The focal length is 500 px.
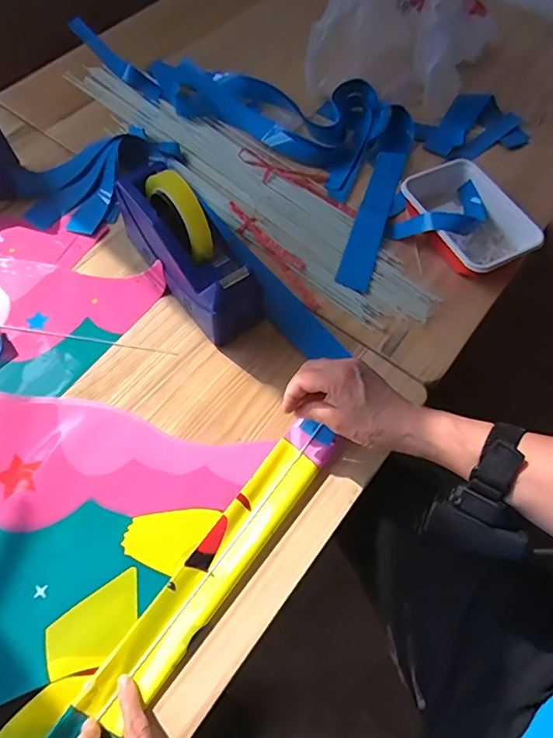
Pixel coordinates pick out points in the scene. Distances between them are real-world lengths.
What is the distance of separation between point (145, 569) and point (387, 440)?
0.254 m

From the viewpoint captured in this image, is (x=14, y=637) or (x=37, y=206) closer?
(x=14, y=637)

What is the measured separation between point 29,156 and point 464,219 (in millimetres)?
601

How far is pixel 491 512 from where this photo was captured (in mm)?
369

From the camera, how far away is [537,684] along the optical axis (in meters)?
0.411

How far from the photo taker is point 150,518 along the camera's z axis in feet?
1.600

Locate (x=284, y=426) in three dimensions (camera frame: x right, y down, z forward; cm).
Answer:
(0.9, 6.0, 52.9)

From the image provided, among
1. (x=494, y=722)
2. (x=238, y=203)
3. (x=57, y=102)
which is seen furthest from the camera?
(x=57, y=102)

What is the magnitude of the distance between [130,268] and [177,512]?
0.314m

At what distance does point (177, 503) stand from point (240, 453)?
7.9 centimetres

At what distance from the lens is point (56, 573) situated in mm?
463

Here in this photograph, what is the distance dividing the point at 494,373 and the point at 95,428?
2.403 feet

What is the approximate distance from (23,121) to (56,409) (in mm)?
480

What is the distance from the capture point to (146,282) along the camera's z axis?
1.992ft

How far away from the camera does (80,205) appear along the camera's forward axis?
26.34 inches

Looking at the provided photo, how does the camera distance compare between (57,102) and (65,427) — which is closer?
(65,427)

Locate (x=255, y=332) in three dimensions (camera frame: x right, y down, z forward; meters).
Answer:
(-0.025, -0.043, 0.589)

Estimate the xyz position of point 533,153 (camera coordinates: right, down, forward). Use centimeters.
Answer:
(40.5, -34.0, 79.1)

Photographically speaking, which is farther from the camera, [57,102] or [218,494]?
[57,102]

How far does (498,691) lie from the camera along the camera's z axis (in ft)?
1.376

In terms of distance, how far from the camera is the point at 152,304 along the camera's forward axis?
60.0 centimetres

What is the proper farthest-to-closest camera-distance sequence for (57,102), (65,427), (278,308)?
(57,102) > (278,308) > (65,427)

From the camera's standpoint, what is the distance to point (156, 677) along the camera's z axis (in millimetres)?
423
